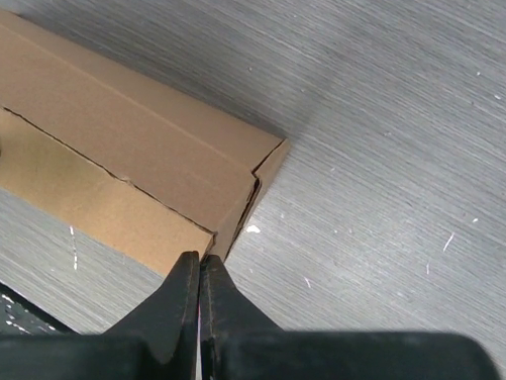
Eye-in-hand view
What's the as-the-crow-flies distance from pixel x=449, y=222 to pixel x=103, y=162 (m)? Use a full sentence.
From pixel x=449, y=222 to pixel x=103, y=162 it is 0.276 meters.
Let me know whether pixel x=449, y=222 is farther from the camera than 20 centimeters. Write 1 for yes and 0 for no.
1
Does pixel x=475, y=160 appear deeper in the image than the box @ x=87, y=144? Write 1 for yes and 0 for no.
1
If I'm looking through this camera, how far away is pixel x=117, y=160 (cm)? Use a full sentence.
Seen from the camera, pixel x=117, y=160 lies at a depth of 18.7 centimeters.
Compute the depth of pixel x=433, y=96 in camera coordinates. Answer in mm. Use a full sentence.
Relative to the camera, pixel x=433, y=96 sits at a depth of 338 millimeters.
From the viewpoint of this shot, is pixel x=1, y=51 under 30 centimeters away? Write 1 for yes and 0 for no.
1
